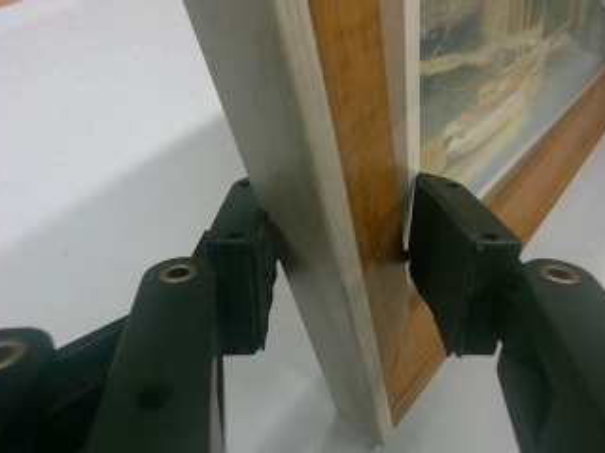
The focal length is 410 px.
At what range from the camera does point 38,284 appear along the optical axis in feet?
0.514

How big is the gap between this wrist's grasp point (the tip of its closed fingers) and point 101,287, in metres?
0.102

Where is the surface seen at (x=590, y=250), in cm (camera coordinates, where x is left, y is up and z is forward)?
(-12.1, -1.0, 16.7)

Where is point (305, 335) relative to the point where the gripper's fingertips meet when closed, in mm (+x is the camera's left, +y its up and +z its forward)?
(13, -36, 34)

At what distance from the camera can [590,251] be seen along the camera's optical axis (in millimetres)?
167

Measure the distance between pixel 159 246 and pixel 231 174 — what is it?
0.158 ft

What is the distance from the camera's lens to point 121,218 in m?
0.177

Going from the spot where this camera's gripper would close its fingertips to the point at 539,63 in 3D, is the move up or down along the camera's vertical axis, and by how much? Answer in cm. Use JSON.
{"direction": "up", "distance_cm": 5.8}

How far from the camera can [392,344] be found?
0.101m

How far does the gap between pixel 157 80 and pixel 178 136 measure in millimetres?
55

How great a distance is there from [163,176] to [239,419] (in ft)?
0.377

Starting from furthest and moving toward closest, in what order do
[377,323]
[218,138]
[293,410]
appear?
[218,138]
[293,410]
[377,323]

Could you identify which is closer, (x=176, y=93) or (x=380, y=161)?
(x=380, y=161)

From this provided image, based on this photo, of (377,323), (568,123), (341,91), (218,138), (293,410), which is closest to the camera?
(341,91)

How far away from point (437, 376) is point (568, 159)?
0.121m

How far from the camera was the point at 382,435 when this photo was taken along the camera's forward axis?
0.107m

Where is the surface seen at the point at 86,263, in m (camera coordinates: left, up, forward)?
(0.084, -0.014, 0.163)

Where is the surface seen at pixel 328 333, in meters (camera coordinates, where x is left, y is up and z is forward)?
(-0.006, -0.025, 0.095)

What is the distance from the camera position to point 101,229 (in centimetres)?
17.3

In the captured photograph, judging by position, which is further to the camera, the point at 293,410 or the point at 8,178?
the point at 8,178

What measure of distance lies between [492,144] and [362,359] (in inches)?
3.10

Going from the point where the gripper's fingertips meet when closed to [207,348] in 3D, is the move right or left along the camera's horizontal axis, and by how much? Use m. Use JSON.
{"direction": "left", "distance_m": 0.028}

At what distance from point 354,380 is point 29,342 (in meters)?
0.068

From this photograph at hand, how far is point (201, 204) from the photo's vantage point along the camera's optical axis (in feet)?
0.598

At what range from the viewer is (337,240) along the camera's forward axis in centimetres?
7.6

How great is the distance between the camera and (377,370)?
9.8 centimetres
